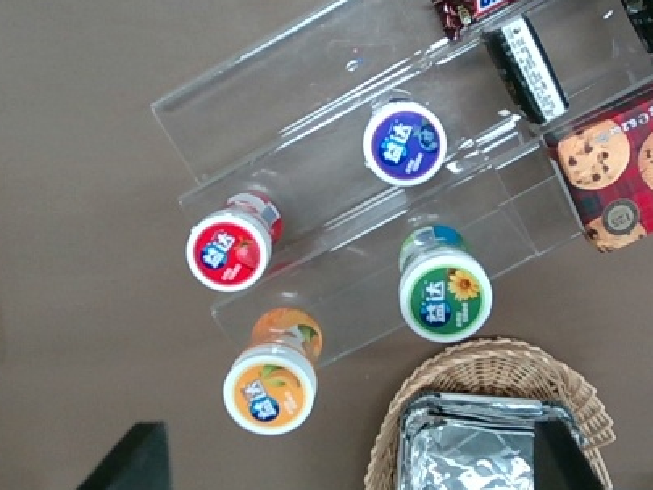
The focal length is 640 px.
<question>So how far away from us is the surface at (416, 468) in this picture (millimetres)? Just the number.</question>
<answer>580</answer>
<question>What's the z-distance of the surface at (560, 252) from the camera (millimetres)? Just the number.</question>
<answer>588</answer>
<question>Which sits further from the lens, the surface at (158, 231) or the surface at (526, 97)?</question>
<answer>surface at (158, 231)</answer>
<question>Is distance camera to the surface at (149, 18) smaller than 200 mm?</question>
<answer>nope</answer>
